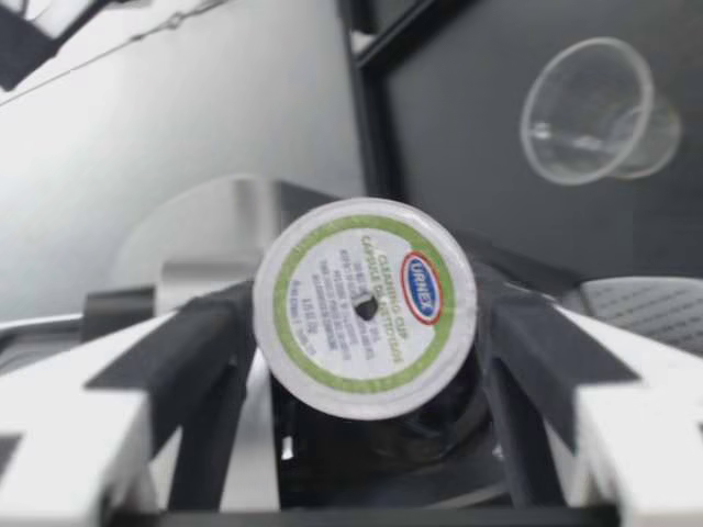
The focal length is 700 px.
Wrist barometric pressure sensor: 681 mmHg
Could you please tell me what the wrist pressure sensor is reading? The wrist barometric pressure sensor reads 681 mmHg.
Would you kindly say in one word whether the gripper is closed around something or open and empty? Closed
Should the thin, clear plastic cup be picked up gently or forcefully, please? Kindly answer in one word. Gently
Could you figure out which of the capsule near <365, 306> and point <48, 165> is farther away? point <48, 165>
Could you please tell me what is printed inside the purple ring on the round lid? The ring around the lid's printed text is actually green, not purple.
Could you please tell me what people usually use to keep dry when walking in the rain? An umbrella or raincoat
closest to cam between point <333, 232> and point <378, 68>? point <333, 232>
